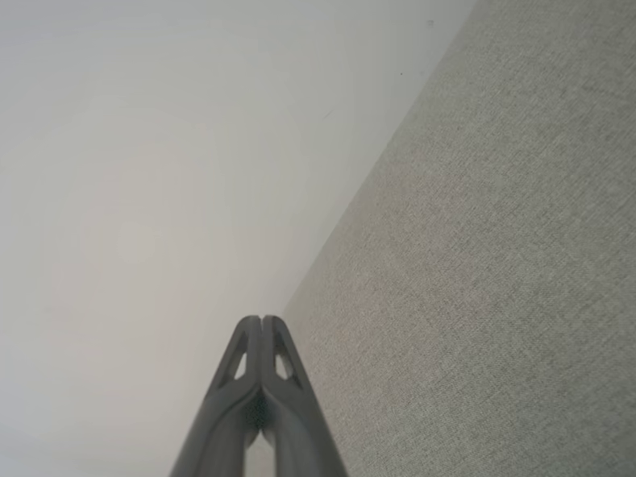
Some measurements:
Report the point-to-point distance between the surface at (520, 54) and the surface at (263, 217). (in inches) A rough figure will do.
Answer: 18 inches.
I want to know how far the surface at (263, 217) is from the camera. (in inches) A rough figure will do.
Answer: 26 inches.
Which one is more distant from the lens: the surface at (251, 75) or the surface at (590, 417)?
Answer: The surface at (251, 75).
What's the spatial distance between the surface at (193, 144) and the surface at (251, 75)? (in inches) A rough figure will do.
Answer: 5 inches.
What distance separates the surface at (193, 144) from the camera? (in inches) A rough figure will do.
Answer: 22 inches.
